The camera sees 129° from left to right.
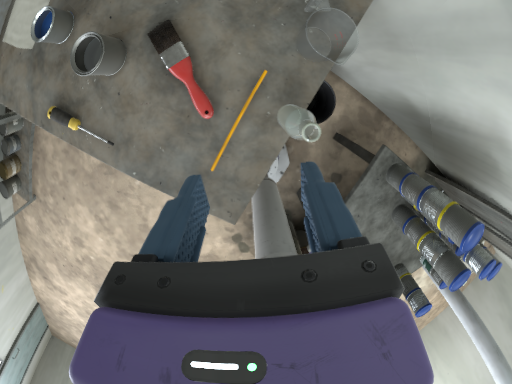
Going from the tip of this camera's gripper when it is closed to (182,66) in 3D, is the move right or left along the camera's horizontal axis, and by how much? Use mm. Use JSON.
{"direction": "left", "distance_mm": 137}

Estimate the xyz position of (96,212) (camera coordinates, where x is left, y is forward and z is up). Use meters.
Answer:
(1.294, 1.535, -0.166)

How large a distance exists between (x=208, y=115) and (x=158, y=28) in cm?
21.1

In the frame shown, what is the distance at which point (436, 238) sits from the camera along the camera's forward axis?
681mm

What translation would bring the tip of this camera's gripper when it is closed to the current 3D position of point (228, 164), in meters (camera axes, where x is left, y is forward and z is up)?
(0.056, 0.328, 0.055)

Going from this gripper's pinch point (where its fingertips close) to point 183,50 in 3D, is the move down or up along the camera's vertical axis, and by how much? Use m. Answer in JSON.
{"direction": "up", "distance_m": 0.262}

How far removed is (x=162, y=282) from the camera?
0.203ft

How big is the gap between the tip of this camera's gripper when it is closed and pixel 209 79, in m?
0.339

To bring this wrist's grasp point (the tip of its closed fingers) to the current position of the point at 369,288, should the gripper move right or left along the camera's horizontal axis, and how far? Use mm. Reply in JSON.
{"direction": "right", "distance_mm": 32}

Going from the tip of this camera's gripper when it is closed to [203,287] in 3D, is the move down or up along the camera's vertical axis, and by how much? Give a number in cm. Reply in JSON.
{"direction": "down", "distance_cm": 3.1}

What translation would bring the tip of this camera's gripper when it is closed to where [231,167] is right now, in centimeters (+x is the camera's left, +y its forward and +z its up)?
(5.0, 33.1, 4.9)

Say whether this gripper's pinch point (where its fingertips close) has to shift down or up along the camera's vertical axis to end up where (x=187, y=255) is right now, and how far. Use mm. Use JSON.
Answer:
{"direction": "down", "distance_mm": 36}

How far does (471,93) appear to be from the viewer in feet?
1.250

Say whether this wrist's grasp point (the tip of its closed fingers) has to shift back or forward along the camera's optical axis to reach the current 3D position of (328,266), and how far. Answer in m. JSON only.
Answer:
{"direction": "back", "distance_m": 0.093}

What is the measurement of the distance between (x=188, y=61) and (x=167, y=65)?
42 millimetres

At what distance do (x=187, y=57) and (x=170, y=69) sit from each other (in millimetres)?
40

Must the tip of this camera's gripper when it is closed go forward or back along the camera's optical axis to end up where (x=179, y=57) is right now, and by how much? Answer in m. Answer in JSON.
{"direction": "forward", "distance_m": 0.209}

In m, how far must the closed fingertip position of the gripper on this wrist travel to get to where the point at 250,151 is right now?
0.327

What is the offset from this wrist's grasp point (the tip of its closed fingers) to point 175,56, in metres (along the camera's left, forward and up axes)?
(0.150, 0.207, 0.252)

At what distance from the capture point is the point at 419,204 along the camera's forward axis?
649mm
